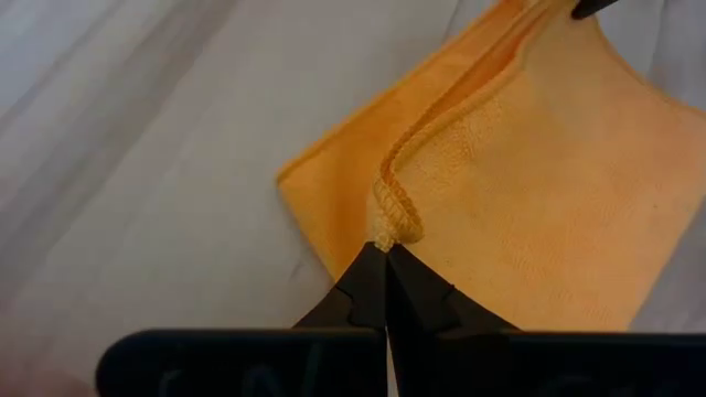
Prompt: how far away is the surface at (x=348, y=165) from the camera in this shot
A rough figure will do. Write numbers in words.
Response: Seven inches

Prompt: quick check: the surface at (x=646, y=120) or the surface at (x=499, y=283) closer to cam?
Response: The surface at (x=499, y=283)

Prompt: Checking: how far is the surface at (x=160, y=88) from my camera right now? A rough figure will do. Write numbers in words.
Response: Seven inches

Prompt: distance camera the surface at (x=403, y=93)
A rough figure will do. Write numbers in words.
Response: Seven inches

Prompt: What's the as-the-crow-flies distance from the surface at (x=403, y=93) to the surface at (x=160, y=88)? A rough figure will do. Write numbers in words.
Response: Five inches

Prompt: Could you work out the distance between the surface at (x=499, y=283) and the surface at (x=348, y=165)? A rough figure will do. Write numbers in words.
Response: Three inches

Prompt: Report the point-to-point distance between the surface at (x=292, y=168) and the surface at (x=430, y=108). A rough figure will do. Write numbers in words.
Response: Three inches

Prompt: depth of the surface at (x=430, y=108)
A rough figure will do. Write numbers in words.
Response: Seven inches

